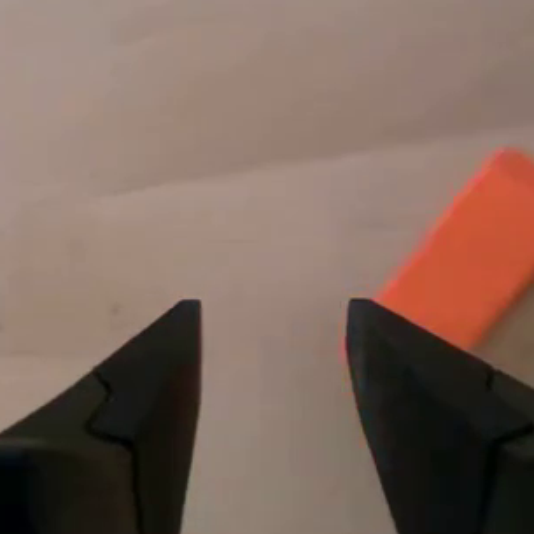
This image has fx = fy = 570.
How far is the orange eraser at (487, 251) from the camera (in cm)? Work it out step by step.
True size ≈ 2.1 cm
Endpoints: (443, 216), (528, 284)
Size in the image = √((528 - 443)² + (284 - 216)²) = 109 px
Distance = focal length × true size / size in the image = 570 × 2.1 / 109 = 11.0 cm
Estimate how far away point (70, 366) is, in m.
0.17
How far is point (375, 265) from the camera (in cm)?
13.4
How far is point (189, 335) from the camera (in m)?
0.09
